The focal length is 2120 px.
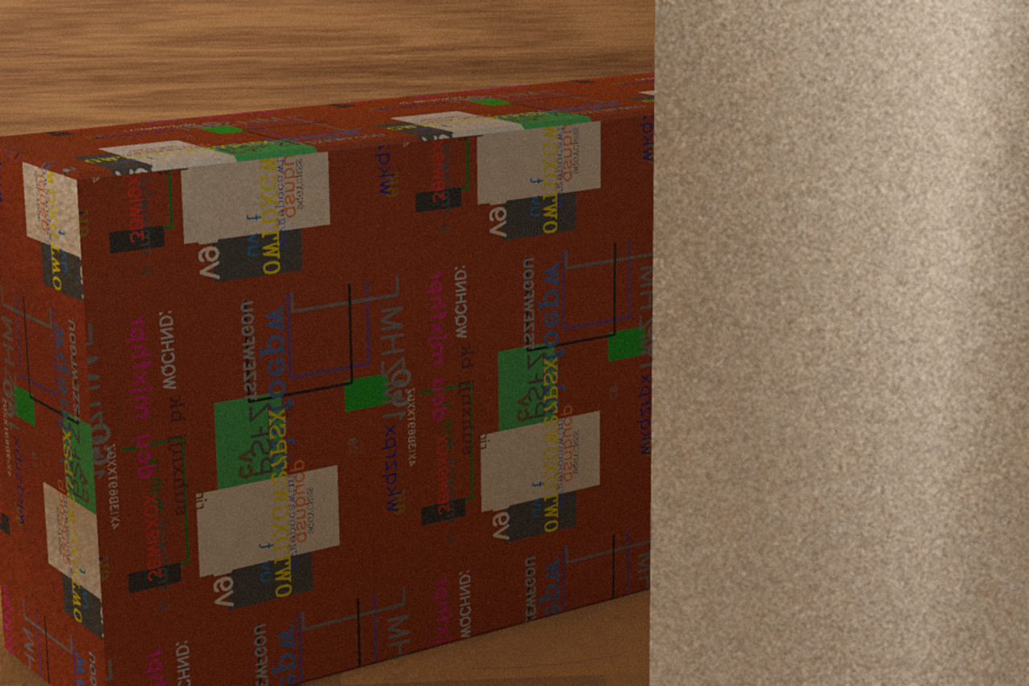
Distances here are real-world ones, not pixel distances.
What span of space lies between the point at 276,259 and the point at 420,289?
0.027m

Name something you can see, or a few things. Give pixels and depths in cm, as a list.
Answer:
- box [323,381]: 32.8 cm

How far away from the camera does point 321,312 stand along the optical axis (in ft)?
1.068

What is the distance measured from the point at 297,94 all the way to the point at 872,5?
0.491m

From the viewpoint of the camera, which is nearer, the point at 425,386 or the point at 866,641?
the point at 866,641

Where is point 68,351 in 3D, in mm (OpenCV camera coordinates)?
(-65, 1, 310)

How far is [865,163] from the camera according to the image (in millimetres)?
160

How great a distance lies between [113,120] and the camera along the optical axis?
632 millimetres

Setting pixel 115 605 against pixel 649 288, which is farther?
pixel 649 288

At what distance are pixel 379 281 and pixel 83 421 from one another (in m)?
0.051

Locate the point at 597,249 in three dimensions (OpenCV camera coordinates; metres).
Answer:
(0.014, -0.016, 0.354)

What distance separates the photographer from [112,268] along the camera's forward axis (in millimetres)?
304

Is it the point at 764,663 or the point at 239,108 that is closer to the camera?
the point at 764,663

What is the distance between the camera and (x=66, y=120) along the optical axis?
631 mm

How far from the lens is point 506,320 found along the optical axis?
34.6 centimetres

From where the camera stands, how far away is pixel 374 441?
336mm

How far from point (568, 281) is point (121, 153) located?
3.10 inches

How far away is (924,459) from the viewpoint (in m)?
0.160
